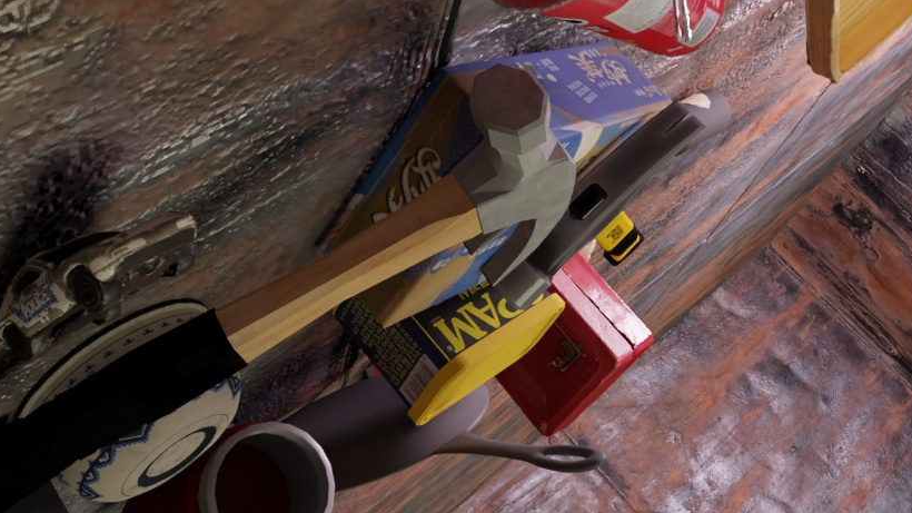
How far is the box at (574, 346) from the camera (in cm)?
98.3
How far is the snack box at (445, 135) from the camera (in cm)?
65.5
